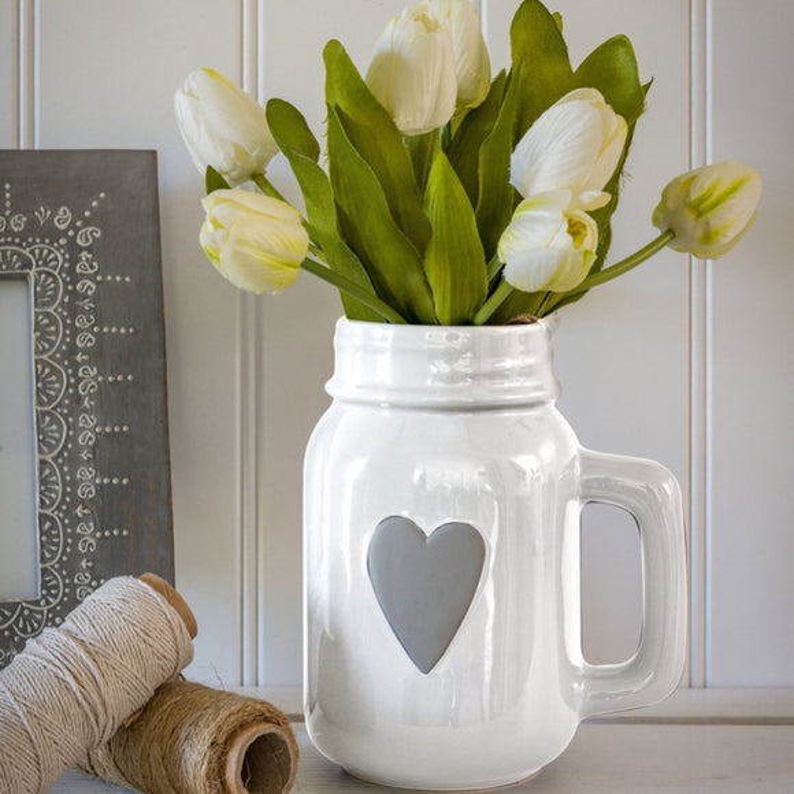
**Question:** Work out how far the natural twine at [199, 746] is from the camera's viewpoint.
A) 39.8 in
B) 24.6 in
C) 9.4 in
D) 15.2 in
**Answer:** B

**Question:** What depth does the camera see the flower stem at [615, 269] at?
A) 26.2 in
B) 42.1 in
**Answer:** A

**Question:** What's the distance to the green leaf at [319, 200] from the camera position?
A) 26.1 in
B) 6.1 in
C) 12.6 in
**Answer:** A

